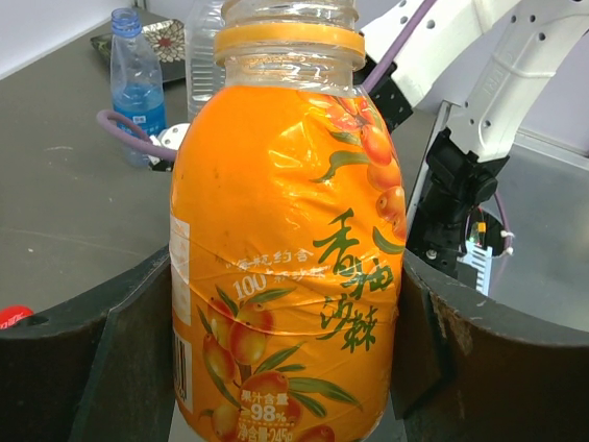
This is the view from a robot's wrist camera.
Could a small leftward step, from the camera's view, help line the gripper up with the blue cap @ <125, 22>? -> yes
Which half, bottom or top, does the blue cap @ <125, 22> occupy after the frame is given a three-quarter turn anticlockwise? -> top
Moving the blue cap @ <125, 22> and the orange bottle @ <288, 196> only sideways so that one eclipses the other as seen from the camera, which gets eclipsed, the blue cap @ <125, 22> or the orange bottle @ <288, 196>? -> the blue cap
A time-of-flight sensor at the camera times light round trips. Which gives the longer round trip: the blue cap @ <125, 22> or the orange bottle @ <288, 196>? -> the blue cap
